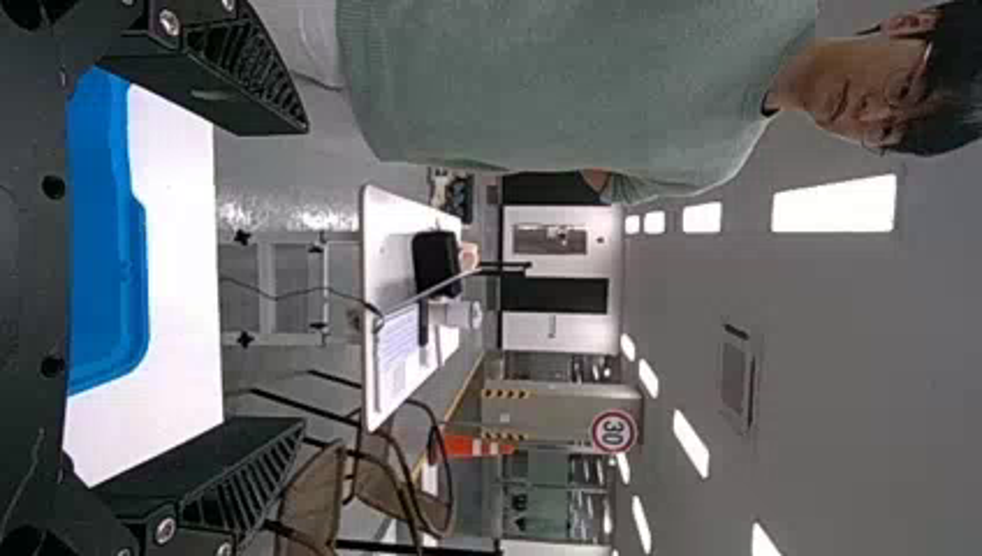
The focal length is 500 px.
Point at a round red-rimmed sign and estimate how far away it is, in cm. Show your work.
Position in the image: (614, 427)
Edge pixels: (591, 432), (635, 432)
Apparent size = 635 - 591 = 44 px
Physical size ~ 43.5 cm
Depth = focal length * physical size / apparent size = 500 * 43.5 / 44 = 494.3 cm
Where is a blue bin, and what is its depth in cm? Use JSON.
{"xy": [110, 306], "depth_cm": 34.1}
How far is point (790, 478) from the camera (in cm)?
324.9
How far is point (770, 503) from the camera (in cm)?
351.1
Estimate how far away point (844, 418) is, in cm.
273.3
